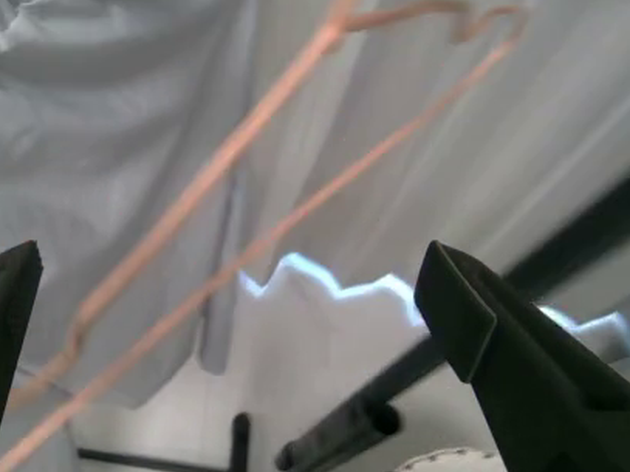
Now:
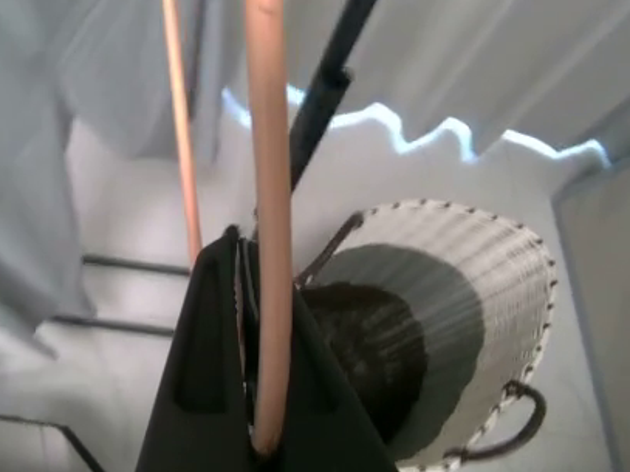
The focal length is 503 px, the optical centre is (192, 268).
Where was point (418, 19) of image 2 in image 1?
[431, 210]
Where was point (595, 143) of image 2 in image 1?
[614, 317]
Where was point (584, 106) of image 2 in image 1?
[603, 286]
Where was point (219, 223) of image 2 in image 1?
[229, 409]
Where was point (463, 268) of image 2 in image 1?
out of view
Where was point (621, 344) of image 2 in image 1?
out of view
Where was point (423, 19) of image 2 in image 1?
[436, 210]
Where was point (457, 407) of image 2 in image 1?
out of view
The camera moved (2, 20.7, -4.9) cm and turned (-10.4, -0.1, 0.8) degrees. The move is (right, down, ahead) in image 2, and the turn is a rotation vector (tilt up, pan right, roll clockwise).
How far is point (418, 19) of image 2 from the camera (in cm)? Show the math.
Same point in image 1: (431, 210)
Lens distortion: small
Corrected for the turn = (431, 210) rotated by (10.4, 0.1, -0.8) degrees = (440, 111)
Disparity in y = 111 − 19 = 92 px
Pixels from centre = 111 − 268 = -157 px
Depth = (focal length × move down − pixels from centre × move ahead) / disparity = (503 × 20.7 − (-157) × (-4.9)) / 92 = (10412.1 − 769.3) / 92 = 9642.8 / 92 = 104.8 cm
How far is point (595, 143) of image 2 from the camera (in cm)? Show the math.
Same point in image 1: (614, 317)
Lens distortion: too large to triangulate
Depth by eye ≈ 129.3 cm
